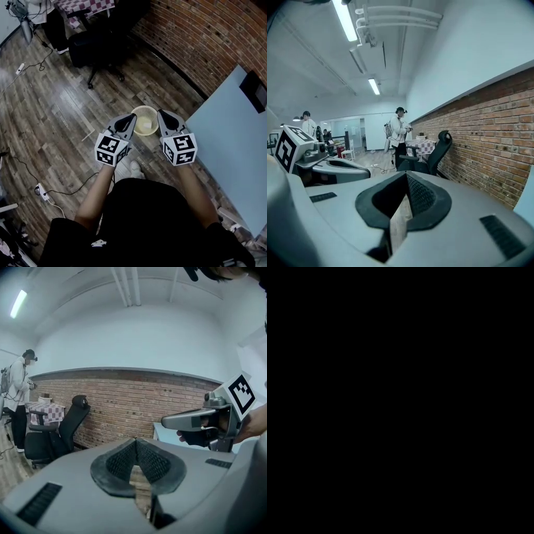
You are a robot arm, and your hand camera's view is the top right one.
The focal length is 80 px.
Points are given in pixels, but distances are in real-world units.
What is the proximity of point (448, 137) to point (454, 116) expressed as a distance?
0.344 metres

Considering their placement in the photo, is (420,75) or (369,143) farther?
(369,143)

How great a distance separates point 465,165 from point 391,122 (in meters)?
1.533

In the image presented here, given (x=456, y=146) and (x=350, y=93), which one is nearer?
(x=456, y=146)

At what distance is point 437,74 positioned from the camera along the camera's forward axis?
1.077 meters

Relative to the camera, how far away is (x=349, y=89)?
3402 millimetres

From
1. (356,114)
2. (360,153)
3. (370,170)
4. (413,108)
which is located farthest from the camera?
(356,114)

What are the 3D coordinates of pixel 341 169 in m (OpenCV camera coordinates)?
(-0.105, 0.062, 0.114)

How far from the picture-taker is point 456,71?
669 millimetres

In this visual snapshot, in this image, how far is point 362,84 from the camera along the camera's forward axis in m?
3.207

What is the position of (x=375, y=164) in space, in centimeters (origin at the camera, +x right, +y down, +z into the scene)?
(-82.2, 103.8, 245.6)

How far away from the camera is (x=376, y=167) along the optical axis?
228.0 centimetres

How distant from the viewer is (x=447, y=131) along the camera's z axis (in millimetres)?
964

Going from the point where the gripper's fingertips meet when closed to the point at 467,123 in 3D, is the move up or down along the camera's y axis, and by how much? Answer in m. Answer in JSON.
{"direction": "up", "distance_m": 0.173}

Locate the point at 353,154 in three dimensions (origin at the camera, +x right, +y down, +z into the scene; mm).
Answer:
(-2010, 874, 3054)

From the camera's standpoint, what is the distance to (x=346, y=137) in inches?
161.19

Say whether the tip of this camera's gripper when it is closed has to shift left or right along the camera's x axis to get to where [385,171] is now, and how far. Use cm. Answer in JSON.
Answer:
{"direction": "left", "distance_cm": 41.4}

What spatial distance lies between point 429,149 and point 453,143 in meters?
0.599

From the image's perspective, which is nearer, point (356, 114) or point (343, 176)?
point (343, 176)

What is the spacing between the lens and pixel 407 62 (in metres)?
1.959

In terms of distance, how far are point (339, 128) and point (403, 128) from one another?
498.9cm

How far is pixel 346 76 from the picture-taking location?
2.439 meters

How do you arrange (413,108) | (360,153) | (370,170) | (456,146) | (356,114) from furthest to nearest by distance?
1. (356,114)
2. (360,153)
3. (413,108)
4. (370,170)
5. (456,146)

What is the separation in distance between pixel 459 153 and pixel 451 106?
28.43 inches

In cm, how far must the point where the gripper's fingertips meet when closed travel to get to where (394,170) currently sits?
217.8

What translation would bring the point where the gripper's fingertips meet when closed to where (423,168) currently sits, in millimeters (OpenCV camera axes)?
(364, 515, 1082)

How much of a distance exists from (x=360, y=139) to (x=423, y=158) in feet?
12.886
